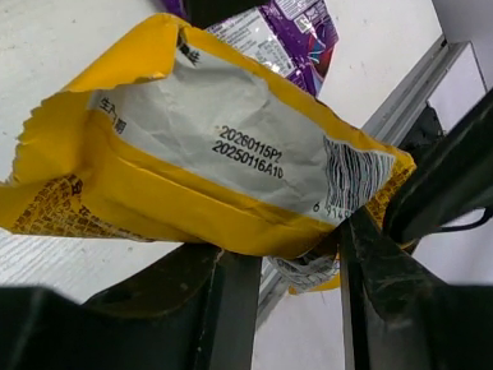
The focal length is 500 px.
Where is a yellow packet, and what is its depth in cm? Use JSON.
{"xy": [178, 139], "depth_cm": 8.7}
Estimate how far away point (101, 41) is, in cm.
29.7
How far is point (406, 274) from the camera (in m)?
0.09
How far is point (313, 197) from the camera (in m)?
0.10
